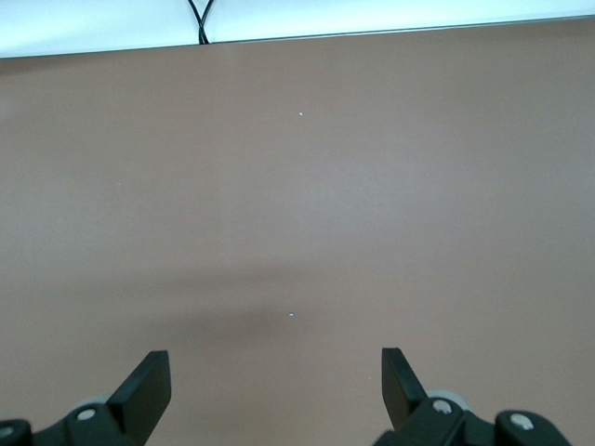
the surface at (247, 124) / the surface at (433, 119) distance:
31.8 cm
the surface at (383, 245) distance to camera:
61.4 cm
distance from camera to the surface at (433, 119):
61.1 cm
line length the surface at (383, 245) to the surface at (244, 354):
30.4 cm
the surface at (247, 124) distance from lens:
61.8 cm
